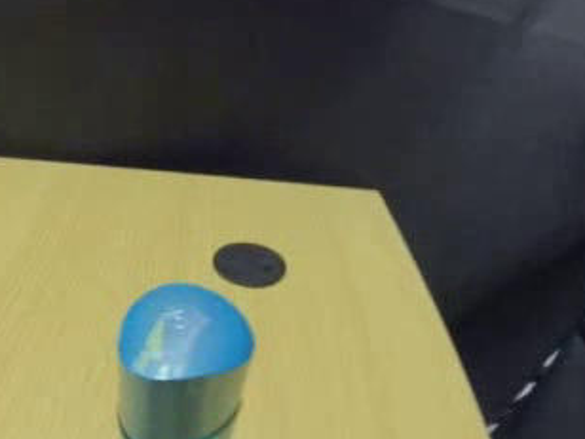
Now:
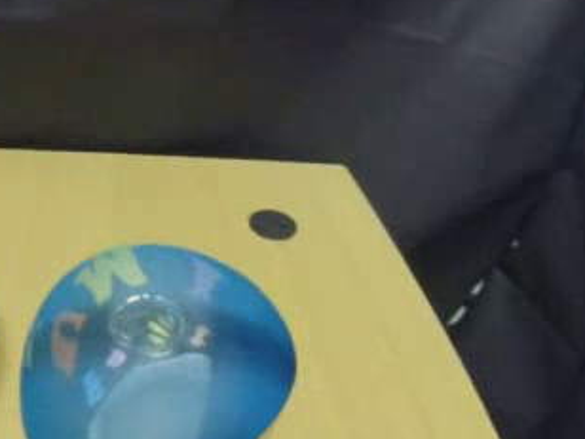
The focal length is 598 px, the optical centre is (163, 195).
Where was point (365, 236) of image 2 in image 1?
[390, 283]
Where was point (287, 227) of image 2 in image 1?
[272, 267]
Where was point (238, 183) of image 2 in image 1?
[223, 207]
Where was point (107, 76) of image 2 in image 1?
[54, 60]
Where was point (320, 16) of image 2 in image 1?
out of view
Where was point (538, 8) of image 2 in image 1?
out of view
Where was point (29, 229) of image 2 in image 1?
out of view
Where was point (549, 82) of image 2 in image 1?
out of view
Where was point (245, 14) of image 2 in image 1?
out of view
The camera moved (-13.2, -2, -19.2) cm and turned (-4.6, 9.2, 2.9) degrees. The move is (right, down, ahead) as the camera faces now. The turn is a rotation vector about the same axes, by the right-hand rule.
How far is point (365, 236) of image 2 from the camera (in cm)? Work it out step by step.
Match in image 1: (390, 283)
Lens distortion: too large to triangulate
Estimated depth ≈ 67.8 cm
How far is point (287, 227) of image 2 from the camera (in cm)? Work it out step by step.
Match in image 1: (272, 267)
Lens distortion: too large to triangulate
Estimated depth ≈ 68.1 cm
